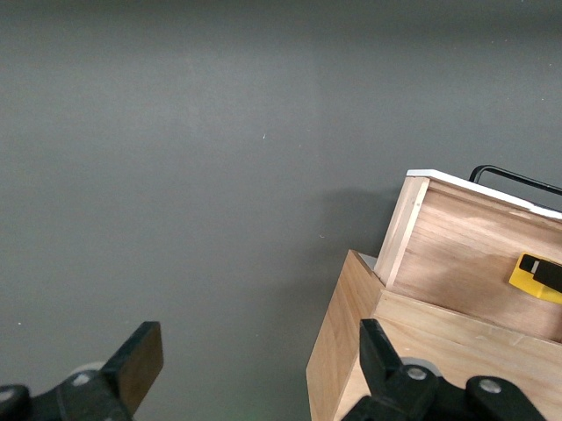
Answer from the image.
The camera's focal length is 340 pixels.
Need the closer of pixel (508, 110) and pixel (464, 224) to the camera.
pixel (464, 224)
How far apart are pixel (210, 209) and pixel (315, 264) in real space, point to point? Use mm. Just the number.
217
What's the depth of pixel (210, 209) in this frame? Use mm. Just the number.
614
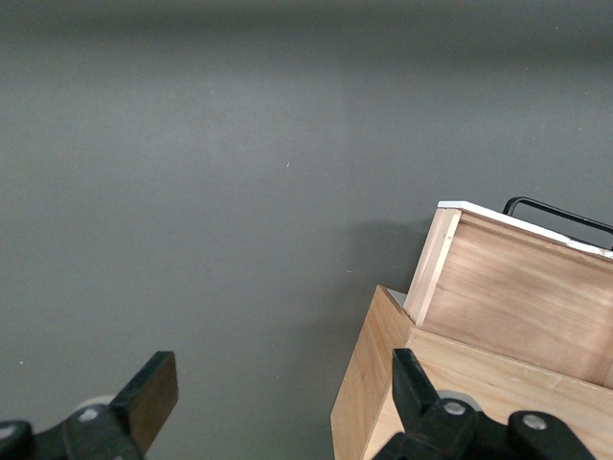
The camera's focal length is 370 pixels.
Need the closer of pixel (437, 121) and pixel (487, 307) to the camera.
pixel (487, 307)
How far apart are pixel (82, 66) and pixel (192, 282) in real space, point to point? Use mm. Just the number.
392
What's the depth of pixel (192, 282) in this frame? Use mm. Just the number.
638
